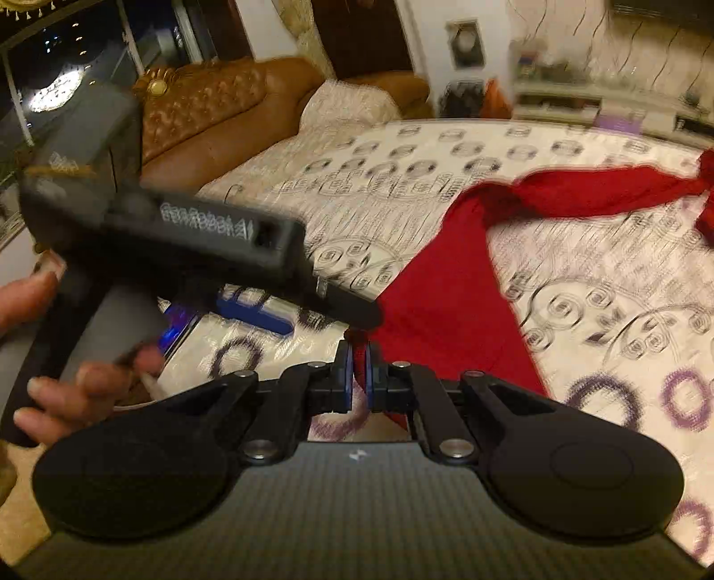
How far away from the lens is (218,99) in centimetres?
144.0

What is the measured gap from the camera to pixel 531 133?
626 millimetres

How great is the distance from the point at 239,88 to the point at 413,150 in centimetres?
132.6

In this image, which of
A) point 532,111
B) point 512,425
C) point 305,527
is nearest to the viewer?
point 305,527

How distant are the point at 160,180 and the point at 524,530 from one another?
161.5cm

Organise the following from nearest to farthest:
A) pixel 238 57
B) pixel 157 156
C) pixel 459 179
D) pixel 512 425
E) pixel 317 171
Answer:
pixel 512 425
pixel 459 179
pixel 317 171
pixel 157 156
pixel 238 57

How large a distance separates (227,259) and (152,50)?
10.707ft

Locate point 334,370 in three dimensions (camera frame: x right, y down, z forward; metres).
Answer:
(-0.008, 0.029, 0.099)

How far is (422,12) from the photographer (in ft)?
5.848

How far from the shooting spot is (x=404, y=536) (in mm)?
37

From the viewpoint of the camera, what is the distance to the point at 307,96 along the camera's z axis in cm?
163.6

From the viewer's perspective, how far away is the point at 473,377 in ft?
0.280

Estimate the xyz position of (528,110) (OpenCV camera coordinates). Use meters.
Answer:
(1.012, -0.984, 1.635)

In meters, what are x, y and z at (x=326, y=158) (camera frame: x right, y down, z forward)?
(-0.084, -0.294, 0.801)

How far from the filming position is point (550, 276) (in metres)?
0.299

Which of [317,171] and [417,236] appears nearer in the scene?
[417,236]

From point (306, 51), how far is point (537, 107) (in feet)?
6.200

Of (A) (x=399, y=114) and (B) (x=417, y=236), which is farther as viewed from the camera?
(A) (x=399, y=114)

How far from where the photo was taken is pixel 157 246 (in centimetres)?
11.0

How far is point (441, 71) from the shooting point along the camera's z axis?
2.027 m

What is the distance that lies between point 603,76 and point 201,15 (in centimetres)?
311.8

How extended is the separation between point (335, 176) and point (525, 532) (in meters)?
0.685

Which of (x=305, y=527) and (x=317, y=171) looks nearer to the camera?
(x=305, y=527)
